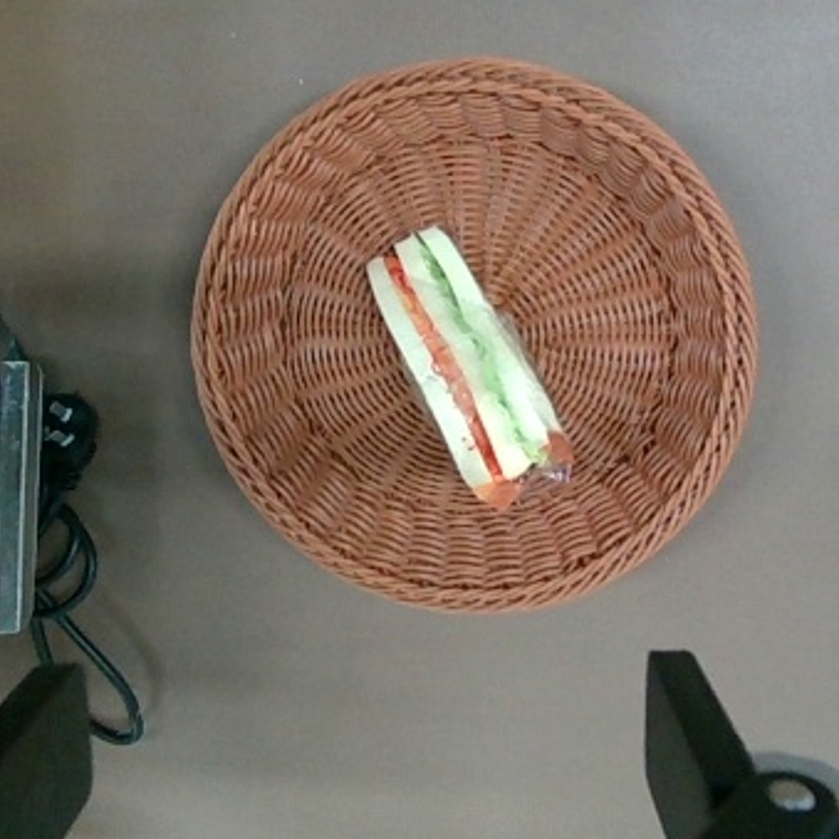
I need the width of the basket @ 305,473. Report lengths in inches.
About 11.5 inches

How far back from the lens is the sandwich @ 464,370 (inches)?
About 17.9 inches

